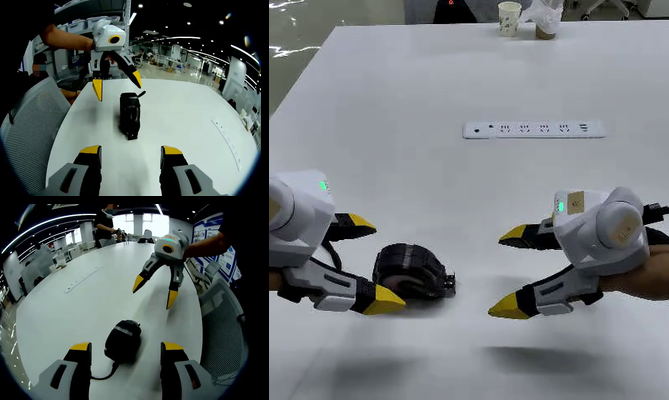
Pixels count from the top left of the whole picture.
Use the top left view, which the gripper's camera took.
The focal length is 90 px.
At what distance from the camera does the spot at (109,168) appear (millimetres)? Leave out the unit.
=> 136
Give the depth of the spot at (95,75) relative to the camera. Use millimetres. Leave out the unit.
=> 179
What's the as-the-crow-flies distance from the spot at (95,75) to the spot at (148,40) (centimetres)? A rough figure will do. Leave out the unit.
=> 620
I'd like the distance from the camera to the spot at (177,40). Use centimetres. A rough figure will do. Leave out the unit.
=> 394
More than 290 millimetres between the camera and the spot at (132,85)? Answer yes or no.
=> Yes.
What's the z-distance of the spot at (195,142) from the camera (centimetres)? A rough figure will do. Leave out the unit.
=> 18
